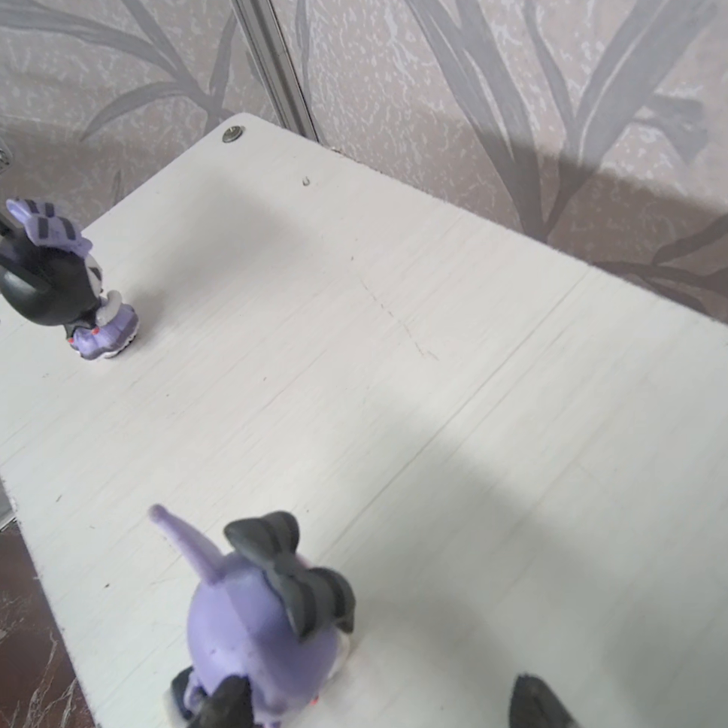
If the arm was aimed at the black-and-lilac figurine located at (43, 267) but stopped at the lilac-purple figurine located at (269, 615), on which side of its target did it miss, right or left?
right
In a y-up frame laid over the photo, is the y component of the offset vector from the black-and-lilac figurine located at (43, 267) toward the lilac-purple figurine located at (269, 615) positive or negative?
negative
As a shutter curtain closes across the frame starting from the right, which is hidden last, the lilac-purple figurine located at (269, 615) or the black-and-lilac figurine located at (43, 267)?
the black-and-lilac figurine
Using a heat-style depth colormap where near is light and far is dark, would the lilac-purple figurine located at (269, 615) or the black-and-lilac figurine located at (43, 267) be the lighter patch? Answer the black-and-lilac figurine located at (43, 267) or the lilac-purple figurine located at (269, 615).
the lilac-purple figurine
